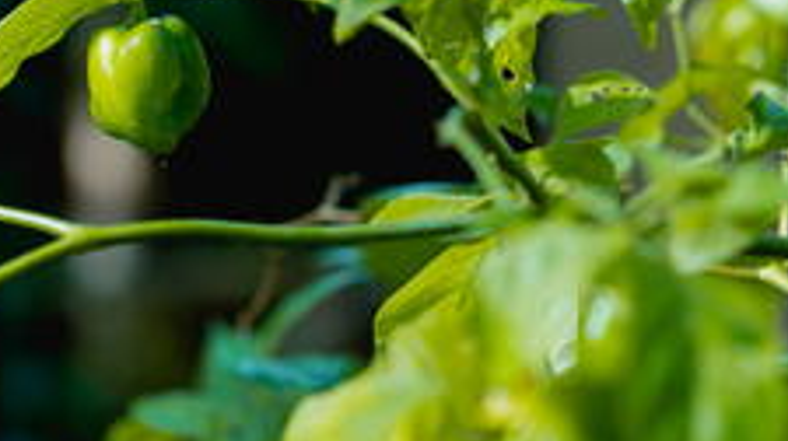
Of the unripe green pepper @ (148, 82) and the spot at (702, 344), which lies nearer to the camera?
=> Should be the spot at (702, 344).
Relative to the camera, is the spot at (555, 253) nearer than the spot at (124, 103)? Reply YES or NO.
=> YES
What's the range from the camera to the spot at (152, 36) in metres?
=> Looks like 0.965 metres.
